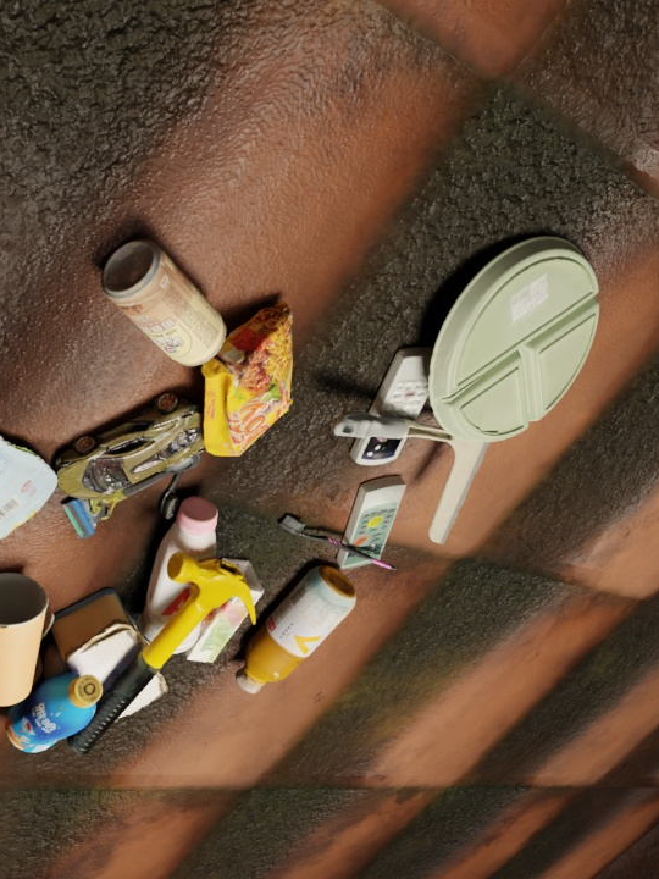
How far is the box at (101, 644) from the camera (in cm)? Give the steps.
Edges: (78, 601), (139, 711)
Actual size across the view ≈ 14.0 cm
Size in the image = √((139 - 78)² + (711 - 601)²) = 126 px
Focal length ≈ 1120 px
Depth = focal length · actual size / size in the image = 1120 · 14.0 / 126 = 124.4 cm
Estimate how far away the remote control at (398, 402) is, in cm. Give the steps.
Edges: (425, 347), (369, 466)
Actual size across the view ≈ 14.0 cm
Size in the image = √((425 - 369)² + (466 - 347)²) = 132 px
Depth = focal length · actual size / size in the image = 1120 · 14.0 / 132 = 118.8 cm
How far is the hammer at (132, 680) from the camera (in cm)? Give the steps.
Edges: (68, 741), (251, 594)
Actual size across the view ≈ 25.1 cm
Size in the image = √((251 - 68)² + (741 - 594)²) = 235 px
Depth = focal length · actual size / size in the image = 1120 · 25.1 / 235 = 119.6 cm
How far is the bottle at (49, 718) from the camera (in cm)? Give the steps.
Edges: (15, 747), (93, 676)
Actual size across the view ≈ 11.4 cm
Size in the image = √((93 - 15)² + (747 - 676)²) = 105 px
Depth = focal length · actual size / size in the image = 1120 · 11.4 / 105 = 121.6 cm
